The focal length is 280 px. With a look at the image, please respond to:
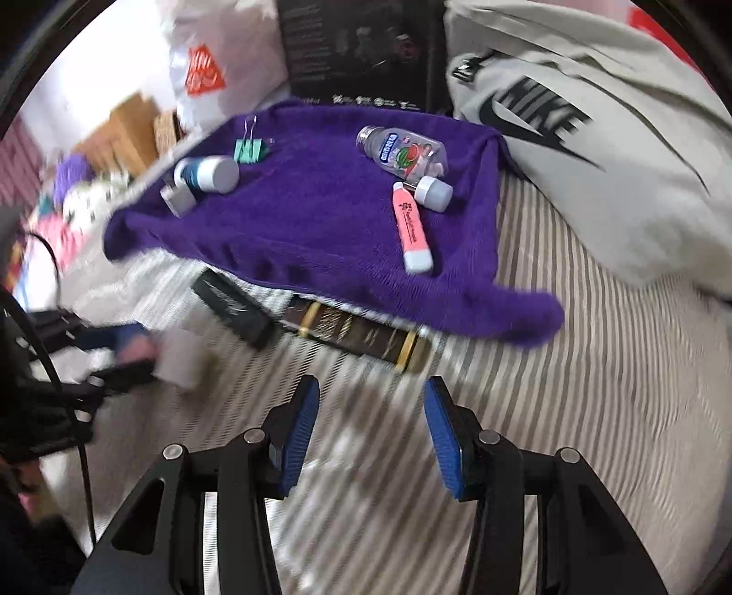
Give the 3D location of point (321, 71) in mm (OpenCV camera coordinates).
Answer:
(-70, -328, 276)

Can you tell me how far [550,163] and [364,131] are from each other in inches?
6.39

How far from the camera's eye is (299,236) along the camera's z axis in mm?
191

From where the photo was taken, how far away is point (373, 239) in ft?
0.60

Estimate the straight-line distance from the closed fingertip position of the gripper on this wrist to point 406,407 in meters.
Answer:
0.02

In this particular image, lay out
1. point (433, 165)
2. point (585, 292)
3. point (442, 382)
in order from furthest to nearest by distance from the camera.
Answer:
point (433, 165), point (585, 292), point (442, 382)

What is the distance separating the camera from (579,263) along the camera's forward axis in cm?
17.4

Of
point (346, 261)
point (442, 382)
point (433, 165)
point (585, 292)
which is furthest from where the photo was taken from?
point (433, 165)

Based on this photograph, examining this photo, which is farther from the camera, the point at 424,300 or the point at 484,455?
the point at 424,300

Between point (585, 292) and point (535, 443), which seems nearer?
point (535, 443)

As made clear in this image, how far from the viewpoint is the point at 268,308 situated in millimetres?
167

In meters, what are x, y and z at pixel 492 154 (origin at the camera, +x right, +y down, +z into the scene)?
(0.098, -0.128, 0.188)

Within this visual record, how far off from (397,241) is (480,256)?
0.209 ft

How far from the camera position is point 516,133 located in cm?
18.7

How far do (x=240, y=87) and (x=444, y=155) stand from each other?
1.071 feet

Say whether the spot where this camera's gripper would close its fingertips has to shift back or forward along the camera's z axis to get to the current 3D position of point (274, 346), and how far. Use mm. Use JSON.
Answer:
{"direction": "forward", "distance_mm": 25}

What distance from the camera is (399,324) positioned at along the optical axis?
0.514 feet

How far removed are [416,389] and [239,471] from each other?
0.320 feet

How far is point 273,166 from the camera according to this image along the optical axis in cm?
24.4

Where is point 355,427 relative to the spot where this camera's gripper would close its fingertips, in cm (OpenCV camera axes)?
(-0.9, 2.1, 0.1)

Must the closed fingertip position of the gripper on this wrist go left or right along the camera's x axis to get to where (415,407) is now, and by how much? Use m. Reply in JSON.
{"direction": "right", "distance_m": 0.020}

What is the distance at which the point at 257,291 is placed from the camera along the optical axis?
0.17 metres

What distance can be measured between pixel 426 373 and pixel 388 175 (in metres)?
0.17

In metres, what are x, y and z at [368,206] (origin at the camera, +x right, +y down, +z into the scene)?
(-0.002, -0.078, 0.201)

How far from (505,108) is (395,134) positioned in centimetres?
10.9

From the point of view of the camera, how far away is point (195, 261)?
196 mm

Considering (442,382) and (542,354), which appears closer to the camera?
(442,382)
